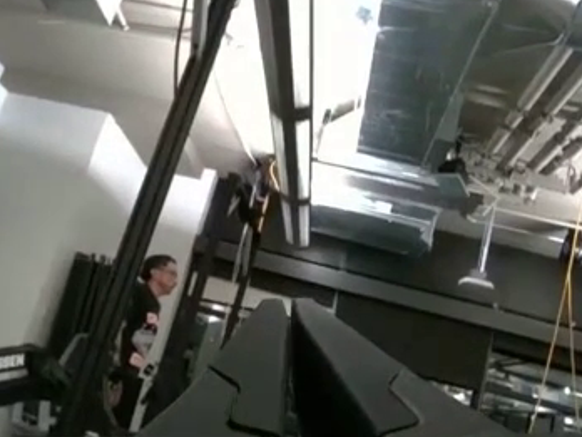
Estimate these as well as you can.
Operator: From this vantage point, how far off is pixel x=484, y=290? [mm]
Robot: about 4441 mm
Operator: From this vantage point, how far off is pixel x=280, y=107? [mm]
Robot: about 2694 mm
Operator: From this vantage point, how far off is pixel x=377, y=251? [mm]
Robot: about 4553 mm
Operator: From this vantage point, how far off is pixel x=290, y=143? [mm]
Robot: about 3001 mm
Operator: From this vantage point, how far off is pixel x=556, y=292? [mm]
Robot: about 4420 mm
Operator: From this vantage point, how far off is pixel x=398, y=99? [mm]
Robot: about 2807 mm
